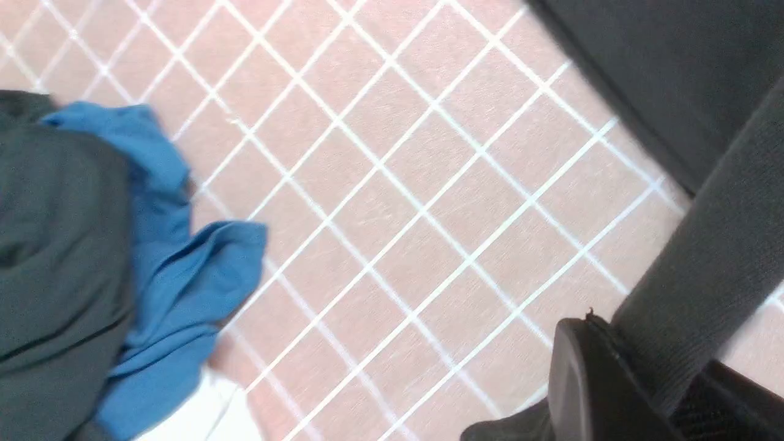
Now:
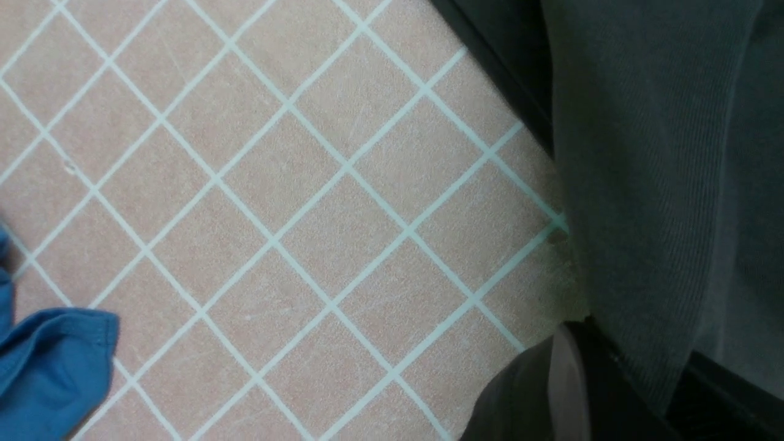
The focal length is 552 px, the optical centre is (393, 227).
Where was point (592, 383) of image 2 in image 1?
on the gripper
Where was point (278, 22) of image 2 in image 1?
[383, 0]
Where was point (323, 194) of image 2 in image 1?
[417, 128]
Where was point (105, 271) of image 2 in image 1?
[257, 193]
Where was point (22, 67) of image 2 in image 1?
[195, 46]
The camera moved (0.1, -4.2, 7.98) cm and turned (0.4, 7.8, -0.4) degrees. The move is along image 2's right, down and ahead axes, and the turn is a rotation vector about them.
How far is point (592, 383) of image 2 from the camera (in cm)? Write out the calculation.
Same point in image 1: it moves with the camera, so can't triangulate
Estimated depth ≈ 9.3 cm
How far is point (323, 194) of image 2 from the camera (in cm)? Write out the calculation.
Same point in image 1: (417, 128)
Lens distortion: small
Corrected for the turn = (417, 128) rotated by (-0.4, -7.8, 0.4) degrees = (342, 132)
Disparity in y = 132 − 194 = -62 px
Pixels from centre = 132 − 227 = -95 px
Depth = (focal length × move down − pixels from centre × move ahead) ÷ disparity = (552 × (-4.2) − (-95) × 7.98) ÷ (-62) = (-2318.4 − (-758.1)) ÷ (-62) = -1560.3 ÷ (-62) = 25.2 cm
